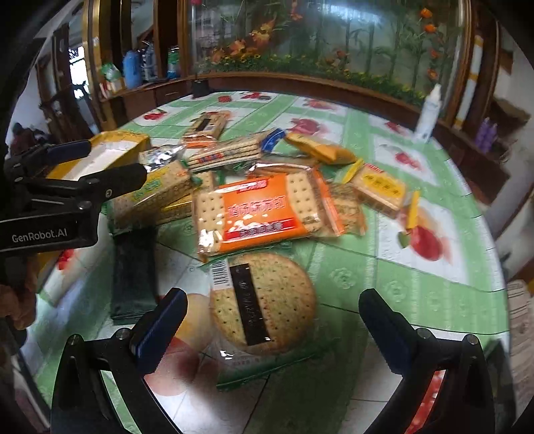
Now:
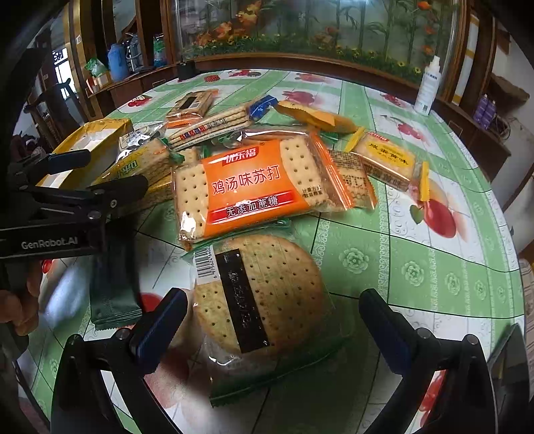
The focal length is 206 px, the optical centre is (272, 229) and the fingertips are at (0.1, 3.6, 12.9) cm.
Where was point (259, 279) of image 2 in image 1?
[264, 289]
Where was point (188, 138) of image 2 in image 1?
[205, 161]
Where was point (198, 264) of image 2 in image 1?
[214, 274]
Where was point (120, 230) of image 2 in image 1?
[142, 240]
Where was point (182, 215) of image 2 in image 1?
[201, 232]
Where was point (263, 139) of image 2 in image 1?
[272, 170]
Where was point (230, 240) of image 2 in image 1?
[241, 256]
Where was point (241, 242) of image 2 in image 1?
[250, 258]
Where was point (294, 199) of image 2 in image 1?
[295, 226]
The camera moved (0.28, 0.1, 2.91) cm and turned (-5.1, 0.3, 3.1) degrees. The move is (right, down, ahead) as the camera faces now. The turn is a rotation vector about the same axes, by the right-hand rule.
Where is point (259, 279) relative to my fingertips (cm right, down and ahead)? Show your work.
Same point in image 1: (264, 289)
Lens distortion: small
With the camera's turn undone = (264, 289) rotated by (5.1, -0.3, -3.1) degrees = (266, 270)
Disparity in y = 270 - 279 = -9 px, too small to triangulate
Depth by eye: about 11.1 cm
Right of the camera = (x - centre x) * depth / focal length = (259 - 272) * 11.1 / 206 = -0.7 cm
Down from the camera = (y - centre y) * depth / focal length = (279 - 229) * 11.1 / 206 = 2.7 cm
From the fingertips = (right, down, depth) - fingertips = (-0.7, 2.7, 11.1) - (0.1, 3.6, 12.9) = (-0.8, -0.9, -1.8) cm
Would closing now pinch that exact spot? maybe
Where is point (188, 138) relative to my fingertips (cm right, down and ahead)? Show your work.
Same point in image 1: (205, 161)
Lens distortion: too large to triangulate
Depth by eye: about 18.5 cm
Right of the camera: about -8.7 cm
Down from the camera: about -9.5 cm
From the fingertips = (right, down, depth) - fingertips = (-8.7, -9.5, 18.5) - (0.1, 3.6, 12.9) = (-8.8, -13.1, 5.6) cm
Would closing now pinch that exact spot? no
